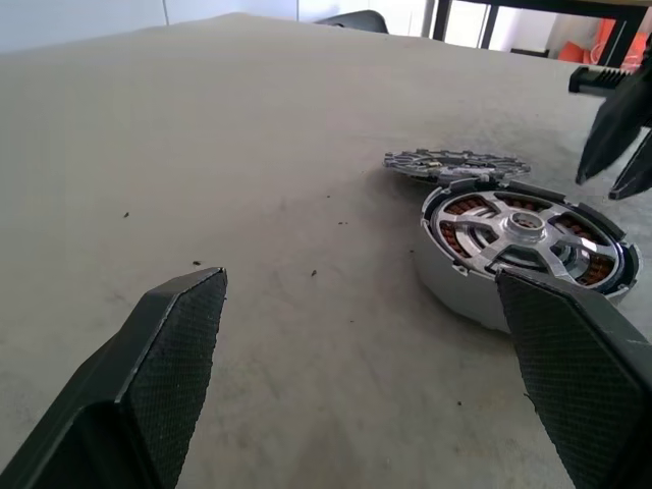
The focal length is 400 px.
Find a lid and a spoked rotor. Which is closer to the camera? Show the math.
Lid: at (454, 164), depth: about 24.8 cm
Spoked rotor: at (521, 225), depth: about 17.5 cm
Compare the depths: 17.5 < 24.8
Closer: spoked rotor
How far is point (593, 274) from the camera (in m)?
0.161
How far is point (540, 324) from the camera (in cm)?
8.3
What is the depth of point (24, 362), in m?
0.146
